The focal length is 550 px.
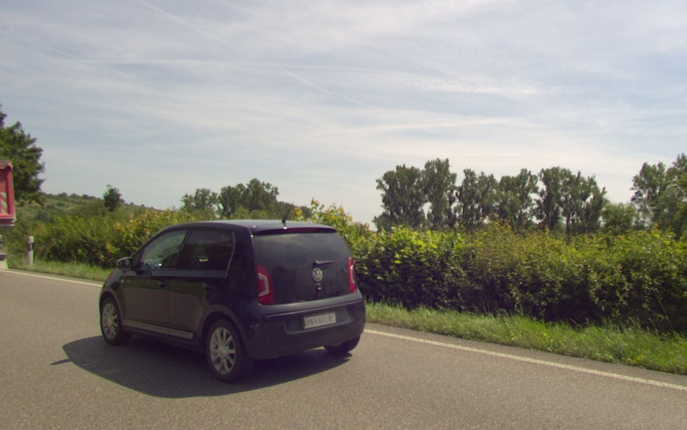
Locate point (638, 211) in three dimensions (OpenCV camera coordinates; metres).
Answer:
(16.19, -0.17, 29.06)

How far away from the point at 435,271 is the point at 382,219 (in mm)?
676

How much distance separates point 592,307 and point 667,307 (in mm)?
1125

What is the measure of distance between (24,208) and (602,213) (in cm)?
2690

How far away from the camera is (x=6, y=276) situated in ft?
51.3

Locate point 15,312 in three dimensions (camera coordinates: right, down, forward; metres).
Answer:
(-5.42, 1.57, 9.67)

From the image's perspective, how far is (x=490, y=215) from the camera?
10.7m

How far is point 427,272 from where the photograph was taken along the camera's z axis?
4.45 m

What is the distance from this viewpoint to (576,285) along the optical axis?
8.08 metres

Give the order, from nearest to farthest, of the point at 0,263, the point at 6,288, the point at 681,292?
the point at 681,292, the point at 6,288, the point at 0,263

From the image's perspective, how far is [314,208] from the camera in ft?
41.7

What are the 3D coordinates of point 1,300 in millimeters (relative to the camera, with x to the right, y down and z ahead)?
(-6507, 1583, 11160)

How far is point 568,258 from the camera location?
8384mm

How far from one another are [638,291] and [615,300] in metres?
0.47

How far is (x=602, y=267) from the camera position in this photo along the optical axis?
8087mm

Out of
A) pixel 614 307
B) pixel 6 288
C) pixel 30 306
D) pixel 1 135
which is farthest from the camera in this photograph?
pixel 1 135

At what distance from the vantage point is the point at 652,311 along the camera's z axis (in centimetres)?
733

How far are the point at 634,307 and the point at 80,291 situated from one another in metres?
10.7

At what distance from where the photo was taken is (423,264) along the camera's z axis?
4415 millimetres

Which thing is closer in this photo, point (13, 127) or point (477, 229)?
point (477, 229)

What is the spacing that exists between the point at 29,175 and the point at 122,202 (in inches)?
2060

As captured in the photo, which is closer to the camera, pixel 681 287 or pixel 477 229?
pixel 681 287

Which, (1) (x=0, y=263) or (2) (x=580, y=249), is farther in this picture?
(1) (x=0, y=263)
